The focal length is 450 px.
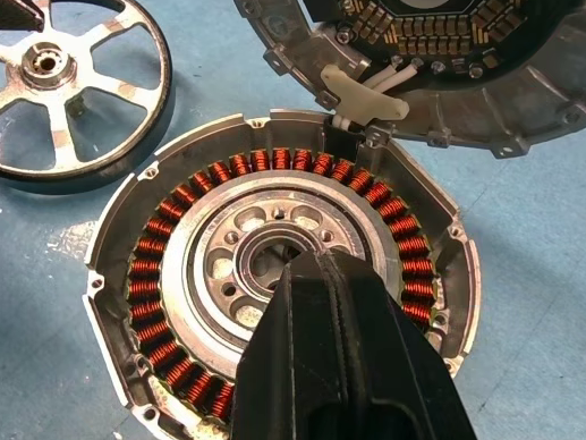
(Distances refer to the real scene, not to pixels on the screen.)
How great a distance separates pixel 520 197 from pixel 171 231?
0.12 metres

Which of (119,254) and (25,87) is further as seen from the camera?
(25,87)

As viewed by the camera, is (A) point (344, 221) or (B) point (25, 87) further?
(B) point (25, 87)

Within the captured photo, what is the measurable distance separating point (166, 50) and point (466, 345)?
0.14m

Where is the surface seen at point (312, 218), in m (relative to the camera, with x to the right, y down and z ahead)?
(0.005, 0.000, 0.126)

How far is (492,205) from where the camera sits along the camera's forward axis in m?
0.16

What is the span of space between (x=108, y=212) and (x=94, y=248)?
0.01 meters

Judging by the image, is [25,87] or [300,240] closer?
[300,240]

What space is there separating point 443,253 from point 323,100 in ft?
0.17

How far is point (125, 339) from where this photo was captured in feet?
0.35

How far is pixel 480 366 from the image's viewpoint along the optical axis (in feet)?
0.44

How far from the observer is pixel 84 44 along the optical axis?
16.1 centimetres

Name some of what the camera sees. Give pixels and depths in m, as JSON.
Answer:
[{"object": "housing", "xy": [149, 284], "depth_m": 0.116}]

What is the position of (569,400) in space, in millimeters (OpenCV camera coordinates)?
(77, 51, 129)

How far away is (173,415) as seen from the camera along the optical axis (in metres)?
0.10

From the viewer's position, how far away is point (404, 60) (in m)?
0.11

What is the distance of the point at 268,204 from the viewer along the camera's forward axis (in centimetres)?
12.5

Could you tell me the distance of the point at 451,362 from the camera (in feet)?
0.35
